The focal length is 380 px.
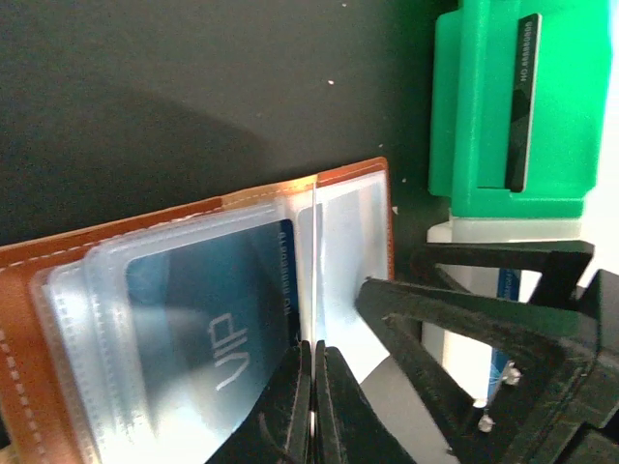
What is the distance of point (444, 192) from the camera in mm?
219

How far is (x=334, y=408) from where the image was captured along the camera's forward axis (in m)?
0.06

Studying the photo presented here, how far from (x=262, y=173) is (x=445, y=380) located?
101 mm

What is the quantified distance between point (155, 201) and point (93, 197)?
0.049ft

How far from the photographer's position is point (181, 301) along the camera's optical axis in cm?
8.7

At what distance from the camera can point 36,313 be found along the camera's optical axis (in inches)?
2.73

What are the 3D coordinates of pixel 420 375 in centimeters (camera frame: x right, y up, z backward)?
(4.1, -5.3, -14.2)

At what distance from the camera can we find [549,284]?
0.17 m

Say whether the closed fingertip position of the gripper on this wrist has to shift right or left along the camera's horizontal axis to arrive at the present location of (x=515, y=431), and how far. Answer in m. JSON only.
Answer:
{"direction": "right", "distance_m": 0.061}

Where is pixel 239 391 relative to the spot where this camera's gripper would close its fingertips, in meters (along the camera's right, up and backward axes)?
(-0.020, -0.010, -0.009)

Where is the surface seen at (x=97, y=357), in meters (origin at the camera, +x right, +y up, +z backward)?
(-0.043, -0.024, -0.075)

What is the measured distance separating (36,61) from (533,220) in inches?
8.21

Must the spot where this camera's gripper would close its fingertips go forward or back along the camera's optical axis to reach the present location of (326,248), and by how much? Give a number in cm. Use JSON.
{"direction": "forward", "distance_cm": 3.9}

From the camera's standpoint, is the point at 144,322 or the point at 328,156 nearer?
the point at 144,322

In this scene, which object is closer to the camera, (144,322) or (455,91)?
(144,322)

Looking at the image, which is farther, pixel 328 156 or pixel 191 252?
pixel 328 156

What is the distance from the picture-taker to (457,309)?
0.406ft

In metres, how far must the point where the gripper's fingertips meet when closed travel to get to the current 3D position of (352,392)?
0.03

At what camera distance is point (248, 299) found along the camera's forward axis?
104mm

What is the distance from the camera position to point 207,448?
9.9 centimetres

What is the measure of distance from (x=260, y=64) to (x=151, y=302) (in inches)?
3.18

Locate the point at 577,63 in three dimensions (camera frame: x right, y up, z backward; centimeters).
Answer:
(19.6, 12.6, -27.5)

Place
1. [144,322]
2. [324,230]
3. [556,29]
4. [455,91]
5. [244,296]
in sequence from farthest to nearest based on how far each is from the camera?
[556,29]
[455,91]
[324,230]
[244,296]
[144,322]

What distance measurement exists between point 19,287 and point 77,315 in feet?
0.04

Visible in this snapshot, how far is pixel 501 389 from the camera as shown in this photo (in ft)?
0.39

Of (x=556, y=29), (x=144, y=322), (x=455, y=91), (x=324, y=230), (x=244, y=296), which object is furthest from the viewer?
(x=556, y=29)

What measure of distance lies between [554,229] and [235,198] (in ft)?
0.56
